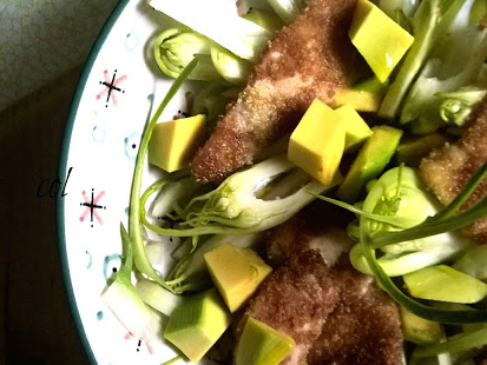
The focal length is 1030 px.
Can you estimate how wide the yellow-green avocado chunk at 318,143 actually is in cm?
2.0 centimetres
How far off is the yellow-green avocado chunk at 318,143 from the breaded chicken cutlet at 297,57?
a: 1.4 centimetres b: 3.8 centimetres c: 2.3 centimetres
b
